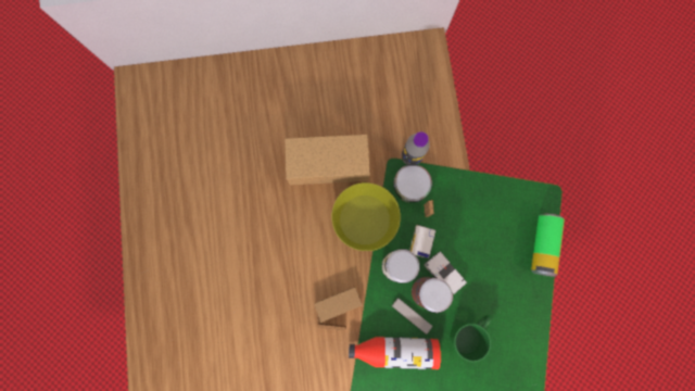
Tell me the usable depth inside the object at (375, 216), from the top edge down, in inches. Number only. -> 2.3
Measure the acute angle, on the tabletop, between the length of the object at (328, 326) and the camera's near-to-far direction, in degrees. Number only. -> 85
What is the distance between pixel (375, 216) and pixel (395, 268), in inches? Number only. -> 6.7
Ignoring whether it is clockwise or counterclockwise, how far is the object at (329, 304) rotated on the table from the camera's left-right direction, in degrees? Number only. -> 21
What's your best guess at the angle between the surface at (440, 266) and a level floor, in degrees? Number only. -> 0
